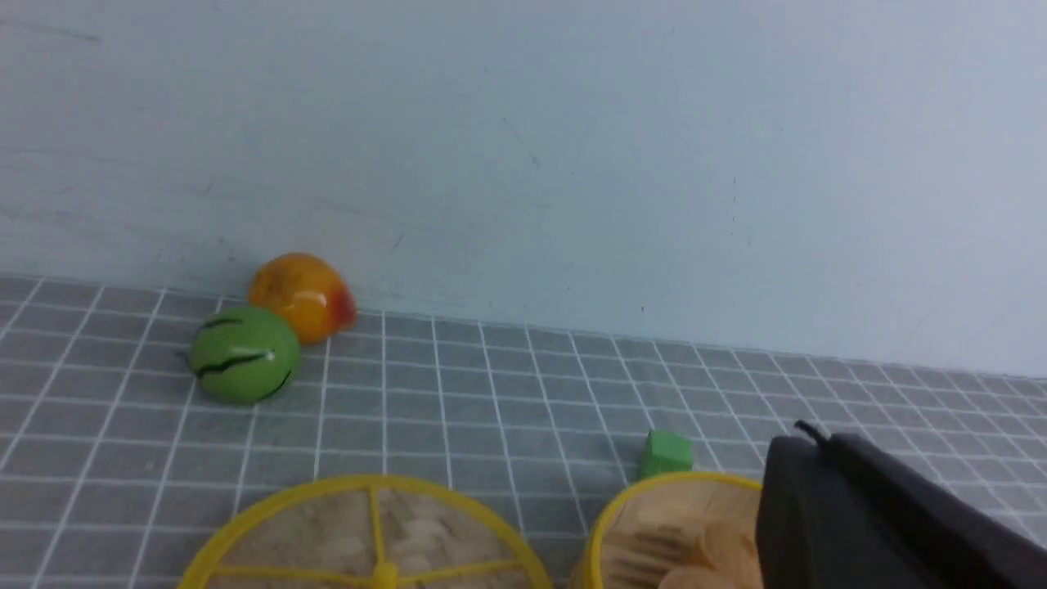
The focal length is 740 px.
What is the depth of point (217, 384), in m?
0.538
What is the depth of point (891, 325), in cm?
84.9
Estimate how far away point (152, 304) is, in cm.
64.2
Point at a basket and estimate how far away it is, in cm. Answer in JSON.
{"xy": [383, 532], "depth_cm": 44.7}
